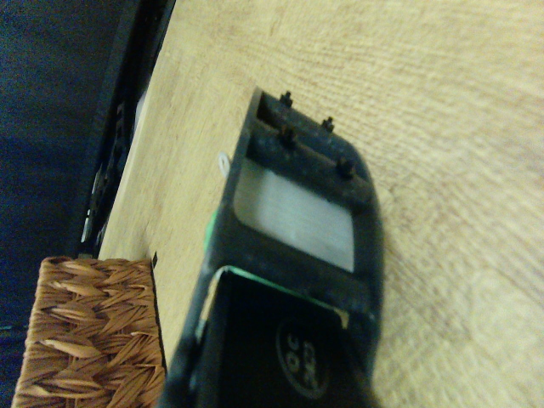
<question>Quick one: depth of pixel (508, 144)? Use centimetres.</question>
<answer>The camera is 6.2 centimetres from pixel (508, 144).</answer>
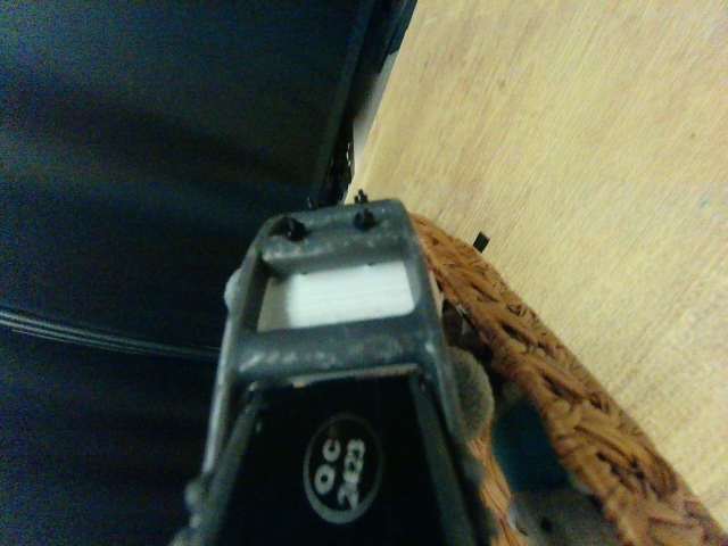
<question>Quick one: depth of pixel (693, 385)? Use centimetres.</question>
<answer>The camera is 12.0 centimetres from pixel (693, 385).</answer>
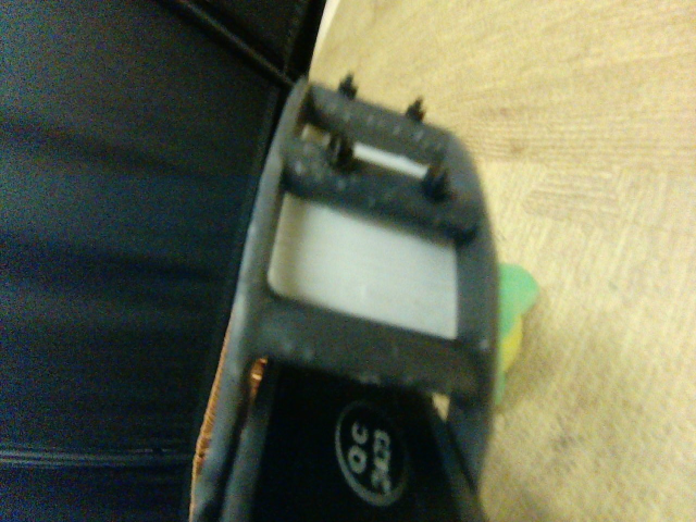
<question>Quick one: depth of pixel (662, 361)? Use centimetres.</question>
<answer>The camera is 8.0 centimetres from pixel (662, 361).</answer>
